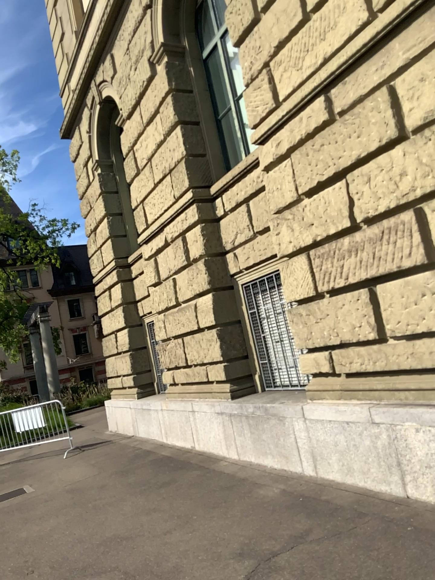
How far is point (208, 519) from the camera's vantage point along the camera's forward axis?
430 centimetres

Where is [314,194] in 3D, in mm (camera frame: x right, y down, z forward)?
(949, -856, 4621)

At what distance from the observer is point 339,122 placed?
4262 millimetres

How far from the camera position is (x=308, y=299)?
482 cm

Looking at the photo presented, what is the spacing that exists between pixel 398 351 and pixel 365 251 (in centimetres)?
87

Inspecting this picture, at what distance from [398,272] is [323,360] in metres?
1.28

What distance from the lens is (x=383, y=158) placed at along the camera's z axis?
3863mm

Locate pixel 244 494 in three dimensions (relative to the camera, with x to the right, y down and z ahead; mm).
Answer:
(275, 2043, 4664)

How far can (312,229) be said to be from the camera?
4.68m

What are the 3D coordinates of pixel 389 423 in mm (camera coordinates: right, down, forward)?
(1406, 1135, 3893)

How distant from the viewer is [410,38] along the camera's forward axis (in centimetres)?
357

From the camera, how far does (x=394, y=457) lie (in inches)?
150

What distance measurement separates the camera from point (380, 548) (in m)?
3.10

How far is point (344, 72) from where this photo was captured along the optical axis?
4.26 m

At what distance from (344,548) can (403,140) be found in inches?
116
